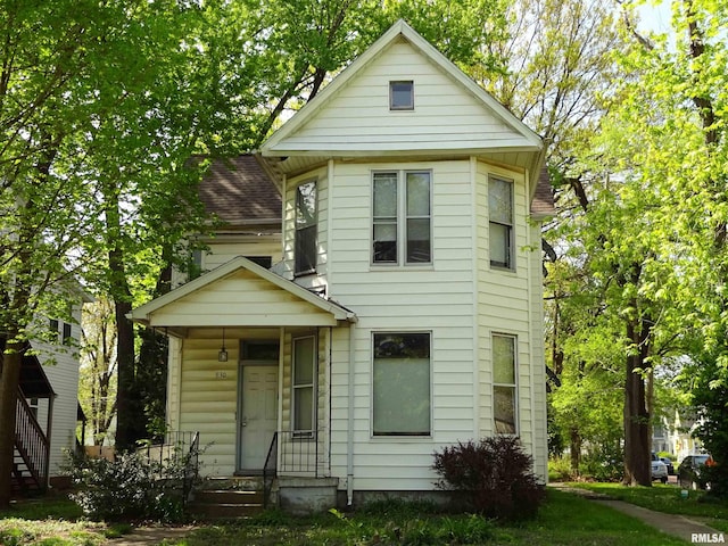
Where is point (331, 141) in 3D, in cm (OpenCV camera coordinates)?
(-63, -256, 1606)

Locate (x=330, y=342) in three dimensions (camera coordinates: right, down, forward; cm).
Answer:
(-63, 130, 1537)

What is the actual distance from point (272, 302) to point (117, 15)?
215 inches

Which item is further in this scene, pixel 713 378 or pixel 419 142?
pixel 713 378

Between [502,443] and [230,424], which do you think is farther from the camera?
[230,424]

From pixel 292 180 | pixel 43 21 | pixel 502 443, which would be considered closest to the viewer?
pixel 43 21

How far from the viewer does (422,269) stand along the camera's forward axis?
1559cm

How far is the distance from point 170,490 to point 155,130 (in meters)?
8.61

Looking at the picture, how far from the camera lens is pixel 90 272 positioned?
15164 mm

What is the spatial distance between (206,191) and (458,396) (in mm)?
9852

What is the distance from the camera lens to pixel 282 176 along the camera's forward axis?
17203 mm

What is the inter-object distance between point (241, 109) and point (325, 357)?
10.4 meters

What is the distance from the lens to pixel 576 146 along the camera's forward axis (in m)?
29.0

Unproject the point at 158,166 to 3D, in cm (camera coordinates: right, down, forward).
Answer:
(-392, -203, 1575)

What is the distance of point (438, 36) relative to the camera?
26.2m

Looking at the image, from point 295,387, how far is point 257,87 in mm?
11562

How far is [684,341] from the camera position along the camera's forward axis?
19.9m

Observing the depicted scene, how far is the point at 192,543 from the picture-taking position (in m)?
11.6

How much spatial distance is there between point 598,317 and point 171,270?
39.1 ft

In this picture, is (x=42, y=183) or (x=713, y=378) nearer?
(x=42, y=183)

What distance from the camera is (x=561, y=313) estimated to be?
32750 millimetres

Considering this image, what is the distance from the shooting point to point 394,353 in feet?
50.5

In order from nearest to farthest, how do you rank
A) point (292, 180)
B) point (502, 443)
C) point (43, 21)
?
point (43, 21) → point (502, 443) → point (292, 180)
